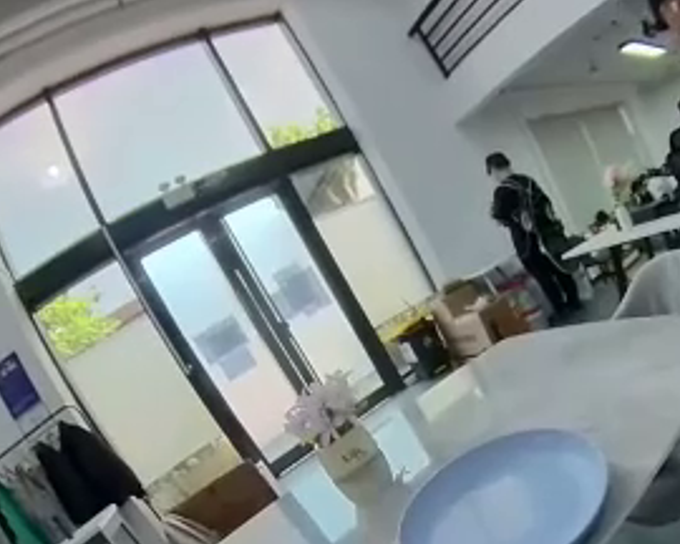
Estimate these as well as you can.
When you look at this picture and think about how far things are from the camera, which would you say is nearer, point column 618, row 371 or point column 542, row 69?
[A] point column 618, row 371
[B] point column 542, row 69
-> A
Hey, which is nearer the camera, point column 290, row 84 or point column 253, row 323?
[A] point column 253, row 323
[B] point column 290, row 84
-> A
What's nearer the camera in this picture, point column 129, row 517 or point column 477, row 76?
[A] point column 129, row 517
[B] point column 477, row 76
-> A
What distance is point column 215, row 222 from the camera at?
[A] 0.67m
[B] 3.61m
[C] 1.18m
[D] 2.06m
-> B
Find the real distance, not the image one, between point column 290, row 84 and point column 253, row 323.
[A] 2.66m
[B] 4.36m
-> A
